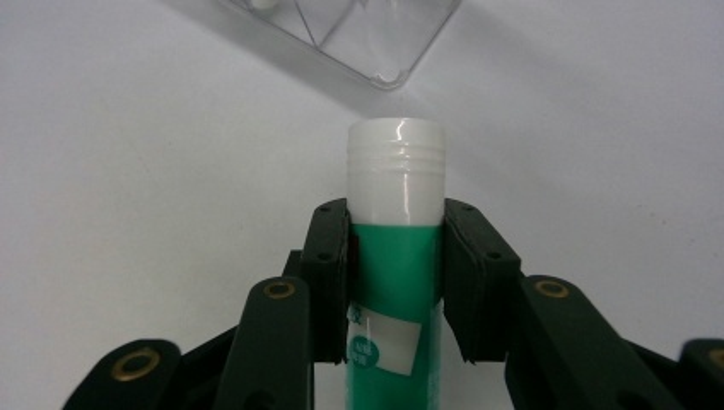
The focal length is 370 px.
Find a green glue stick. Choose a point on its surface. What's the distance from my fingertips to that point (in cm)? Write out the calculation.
Where the fingertips would meet: pixel (390, 226), depth ~ 11.2 cm
Green glue stick: pixel (395, 147), depth ~ 7.8 cm
Forward = object depth - fingertip depth = 7.8 - 11.2 = -3.4 cm
Right of the fingertips ~ -0.2 cm
Down from the fingertips ~ -1.8 cm
Straight-line distance = sqrt(forward**2 + right**2 + down**2) = sqrt((-3.4)**2 + (-0.2)**2 + (-1.8)**2) = 3.9 cm
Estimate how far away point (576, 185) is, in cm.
14.5
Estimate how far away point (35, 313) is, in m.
0.170
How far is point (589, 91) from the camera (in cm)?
15.0
